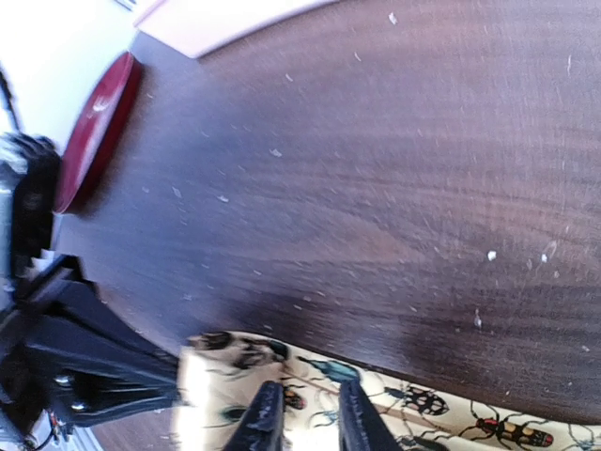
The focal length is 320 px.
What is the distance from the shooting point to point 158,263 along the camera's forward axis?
233 millimetres

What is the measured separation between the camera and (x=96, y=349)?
0.107 meters

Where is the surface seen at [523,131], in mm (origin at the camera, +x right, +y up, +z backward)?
(94, 40, -111)

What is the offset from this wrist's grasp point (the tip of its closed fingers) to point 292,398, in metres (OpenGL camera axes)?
(-0.007, -0.028, -0.043)

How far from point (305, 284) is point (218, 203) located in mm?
90

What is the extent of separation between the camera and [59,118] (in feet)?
1.610

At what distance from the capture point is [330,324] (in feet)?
0.461

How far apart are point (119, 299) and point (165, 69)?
278mm

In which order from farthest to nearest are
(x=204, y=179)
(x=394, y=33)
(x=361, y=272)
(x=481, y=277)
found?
(x=204, y=179) > (x=394, y=33) > (x=361, y=272) > (x=481, y=277)

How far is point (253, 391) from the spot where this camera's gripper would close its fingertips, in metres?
0.030

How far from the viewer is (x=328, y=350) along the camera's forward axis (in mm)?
137

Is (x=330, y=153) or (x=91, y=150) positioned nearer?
(x=330, y=153)

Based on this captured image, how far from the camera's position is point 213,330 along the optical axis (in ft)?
0.592

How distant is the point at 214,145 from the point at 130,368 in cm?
16.8

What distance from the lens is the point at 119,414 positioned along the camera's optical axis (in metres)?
0.121

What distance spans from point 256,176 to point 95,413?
0.164 meters

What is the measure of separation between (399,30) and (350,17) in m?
0.045

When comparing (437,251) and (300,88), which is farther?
(300,88)

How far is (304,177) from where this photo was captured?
0.172 meters

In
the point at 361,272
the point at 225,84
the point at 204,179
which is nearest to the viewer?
the point at 361,272

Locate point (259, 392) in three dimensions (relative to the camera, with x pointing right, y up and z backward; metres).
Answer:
(-0.013, -0.048, -0.082)

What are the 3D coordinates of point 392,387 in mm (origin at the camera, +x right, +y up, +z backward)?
(35, -67, -115)

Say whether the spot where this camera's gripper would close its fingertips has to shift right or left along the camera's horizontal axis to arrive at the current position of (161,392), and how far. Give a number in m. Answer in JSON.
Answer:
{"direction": "left", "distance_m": 0.067}

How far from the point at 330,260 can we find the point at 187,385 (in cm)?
8.4

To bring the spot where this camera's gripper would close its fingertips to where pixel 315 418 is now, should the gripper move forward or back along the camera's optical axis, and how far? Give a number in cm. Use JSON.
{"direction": "forward", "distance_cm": 3.4}

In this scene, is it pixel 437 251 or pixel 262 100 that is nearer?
pixel 437 251

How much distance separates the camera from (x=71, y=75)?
0.492 metres
